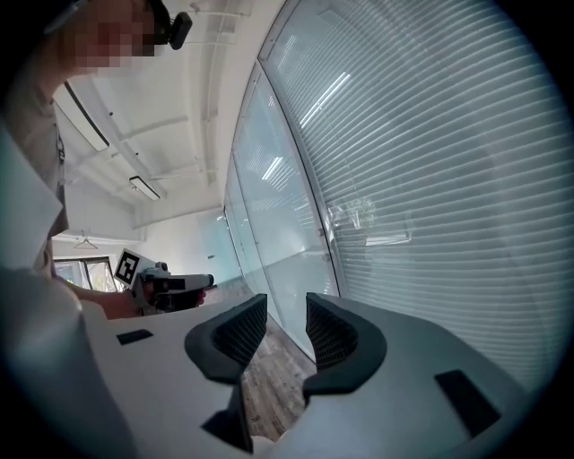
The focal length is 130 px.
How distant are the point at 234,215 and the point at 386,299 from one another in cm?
248.1

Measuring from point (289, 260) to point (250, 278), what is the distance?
7.091ft

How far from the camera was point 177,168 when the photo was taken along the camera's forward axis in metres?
2.84

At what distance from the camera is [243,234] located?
6.783ft

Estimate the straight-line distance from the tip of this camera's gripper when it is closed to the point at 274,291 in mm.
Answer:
1458

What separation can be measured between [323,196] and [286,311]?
123.7cm

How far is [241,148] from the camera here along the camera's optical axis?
1222 millimetres

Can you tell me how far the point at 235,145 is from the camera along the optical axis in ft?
4.58

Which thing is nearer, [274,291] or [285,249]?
[285,249]

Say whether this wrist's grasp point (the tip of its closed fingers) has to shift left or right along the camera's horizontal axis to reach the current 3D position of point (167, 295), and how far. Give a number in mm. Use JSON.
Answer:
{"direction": "left", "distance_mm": 212}

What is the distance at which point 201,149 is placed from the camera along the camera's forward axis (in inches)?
98.12

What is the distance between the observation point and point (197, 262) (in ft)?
12.07

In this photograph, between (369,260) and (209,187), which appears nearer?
(369,260)

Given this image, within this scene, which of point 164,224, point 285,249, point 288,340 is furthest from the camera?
point 164,224

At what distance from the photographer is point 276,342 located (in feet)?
4.37

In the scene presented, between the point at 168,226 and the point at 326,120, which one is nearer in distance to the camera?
the point at 326,120

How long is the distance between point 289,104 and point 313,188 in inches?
17.29

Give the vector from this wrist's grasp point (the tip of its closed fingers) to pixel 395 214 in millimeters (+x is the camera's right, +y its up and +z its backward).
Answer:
(306, 86, -199)

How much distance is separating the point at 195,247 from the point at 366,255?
4.57 metres

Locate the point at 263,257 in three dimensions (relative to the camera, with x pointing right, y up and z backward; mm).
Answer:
(-242, -337, -1428)

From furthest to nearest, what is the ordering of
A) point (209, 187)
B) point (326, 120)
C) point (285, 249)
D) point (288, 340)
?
point (209, 187) → point (288, 340) → point (285, 249) → point (326, 120)

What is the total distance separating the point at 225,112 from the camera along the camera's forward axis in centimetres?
138.4

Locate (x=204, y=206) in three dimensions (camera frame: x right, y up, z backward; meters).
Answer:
(-2.696, 0.673, -4.105)

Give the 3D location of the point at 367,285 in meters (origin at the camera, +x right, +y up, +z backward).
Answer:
(0.298, -0.215, -0.426)

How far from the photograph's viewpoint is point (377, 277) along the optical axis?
1.273ft

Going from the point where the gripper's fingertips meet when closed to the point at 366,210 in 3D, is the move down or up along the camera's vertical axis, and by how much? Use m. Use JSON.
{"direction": "up", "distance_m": 0.105}

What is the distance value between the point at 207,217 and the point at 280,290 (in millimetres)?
3913
